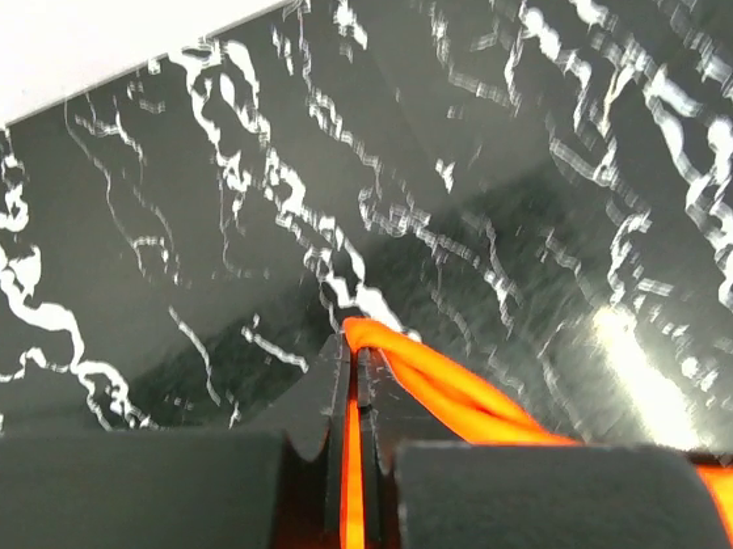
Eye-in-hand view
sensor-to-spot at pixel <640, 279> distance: 10.8 inches
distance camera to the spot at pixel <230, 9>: 11.0 inches
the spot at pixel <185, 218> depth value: 10.5 inches
